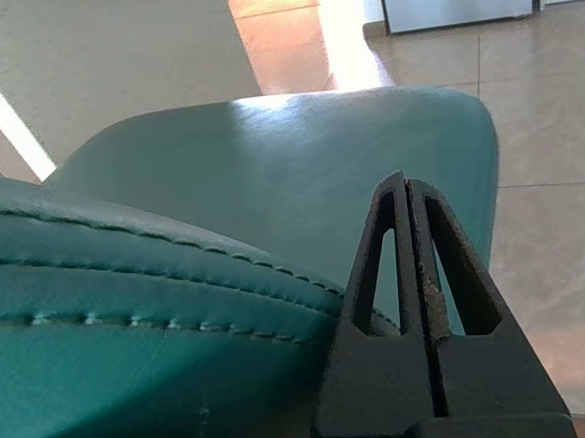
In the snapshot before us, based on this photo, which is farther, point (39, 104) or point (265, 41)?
point (265, 41)

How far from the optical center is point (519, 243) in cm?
100.7

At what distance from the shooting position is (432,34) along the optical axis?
75.29 inches

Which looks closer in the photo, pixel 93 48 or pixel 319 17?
pixel 93 48

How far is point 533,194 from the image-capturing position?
1099 mm

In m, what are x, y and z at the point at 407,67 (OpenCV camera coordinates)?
(0.434, -0.575, 1.767)

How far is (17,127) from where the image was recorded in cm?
64.5

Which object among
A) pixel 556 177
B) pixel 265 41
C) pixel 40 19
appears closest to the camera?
pixel 40 19

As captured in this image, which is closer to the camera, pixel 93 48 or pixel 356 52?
pixel 93 48

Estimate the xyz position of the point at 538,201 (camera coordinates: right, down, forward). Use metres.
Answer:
(0.587, -0.043, 1.077)

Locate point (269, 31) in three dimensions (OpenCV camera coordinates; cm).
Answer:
(-11.3, -95.8, 247.8)

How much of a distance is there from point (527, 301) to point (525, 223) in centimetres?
22.6

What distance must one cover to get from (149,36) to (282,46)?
1554 mm

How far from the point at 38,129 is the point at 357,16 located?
1.965 metres

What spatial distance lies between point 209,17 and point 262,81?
1107 mm

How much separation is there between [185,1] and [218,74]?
148mm

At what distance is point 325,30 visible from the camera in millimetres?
2285

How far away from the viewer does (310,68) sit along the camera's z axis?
202.3 centimetres

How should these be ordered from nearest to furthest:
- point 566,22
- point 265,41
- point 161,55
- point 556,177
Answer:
point 161,55 < point 556,177 < point 566,22 < point 265,41

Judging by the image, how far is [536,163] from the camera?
1.185 metres

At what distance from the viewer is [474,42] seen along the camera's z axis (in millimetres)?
1755

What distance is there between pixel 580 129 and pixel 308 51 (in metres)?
1.272

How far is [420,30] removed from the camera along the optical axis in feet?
6.526
